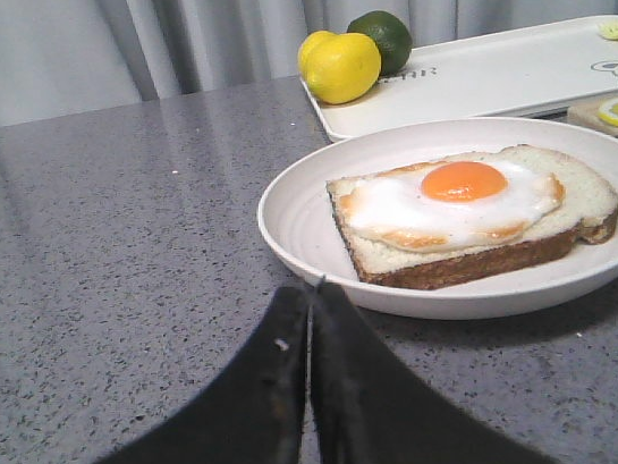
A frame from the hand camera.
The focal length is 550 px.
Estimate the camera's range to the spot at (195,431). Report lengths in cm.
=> Around 6.7 cm
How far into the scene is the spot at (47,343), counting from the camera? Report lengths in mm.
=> Around 269 mm
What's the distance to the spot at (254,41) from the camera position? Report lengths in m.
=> Around 0.697 m
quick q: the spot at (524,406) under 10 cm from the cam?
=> No
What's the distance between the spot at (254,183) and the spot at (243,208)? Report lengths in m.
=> Around 0.039 m
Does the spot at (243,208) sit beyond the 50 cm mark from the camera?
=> No
